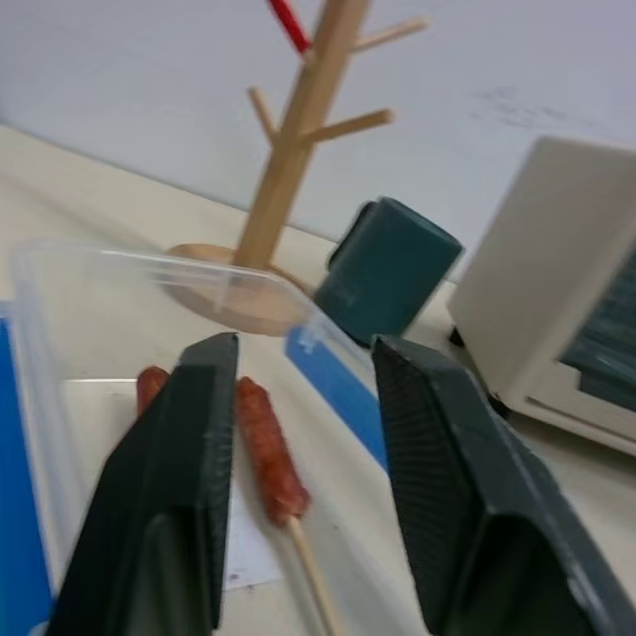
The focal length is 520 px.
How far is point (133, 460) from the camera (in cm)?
6.4
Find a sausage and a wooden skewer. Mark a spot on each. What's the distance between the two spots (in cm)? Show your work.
Sausage: pixel (286, 497), depth ~ 20.8 cm
Wooden skewer: pixel (330, 616), depth ~ 16.9 cm
Difference across the image ~ 3.0 cm
Depth difference = 20.8 - 16.9 = 3.9 cm
Straight-line distance = sqrt(difference across the image**2 + depth difference**2) = sqrt(3.0**2 + 3.9**2) = 4.9 cm
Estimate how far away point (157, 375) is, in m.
0.235
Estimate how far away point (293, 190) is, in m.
0.392
